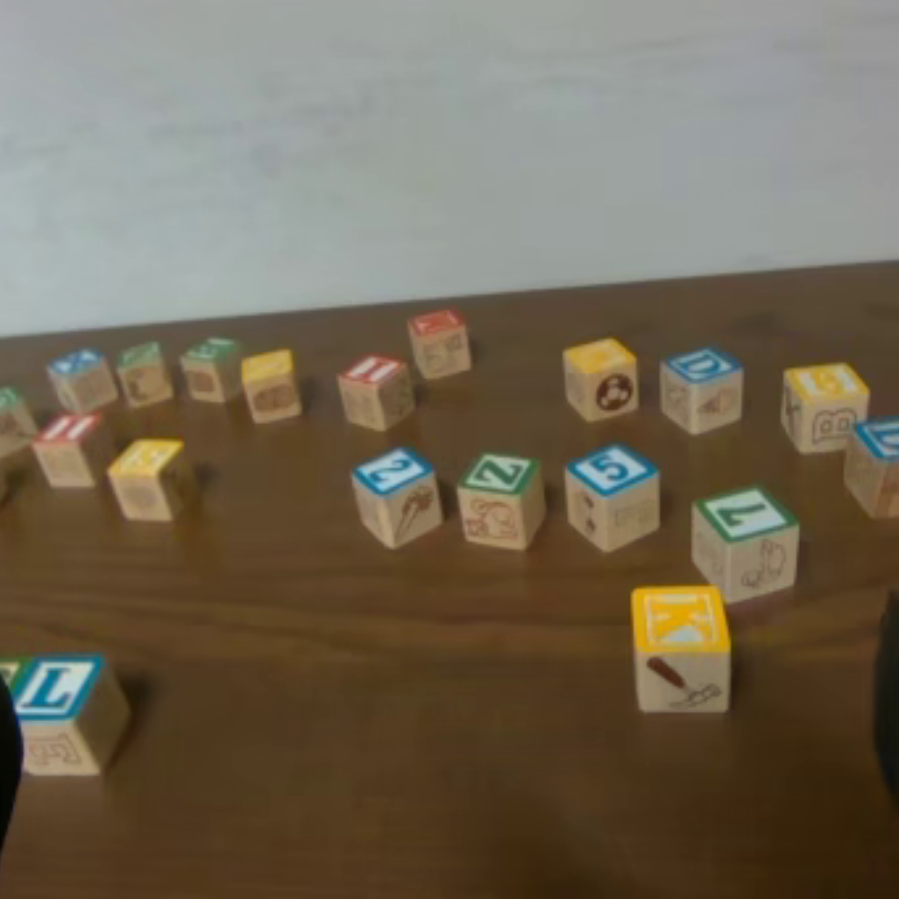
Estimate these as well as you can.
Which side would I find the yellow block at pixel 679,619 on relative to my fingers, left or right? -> right
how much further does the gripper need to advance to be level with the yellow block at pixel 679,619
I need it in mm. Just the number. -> 164
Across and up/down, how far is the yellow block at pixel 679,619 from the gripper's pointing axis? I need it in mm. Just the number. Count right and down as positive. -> [84, 110]
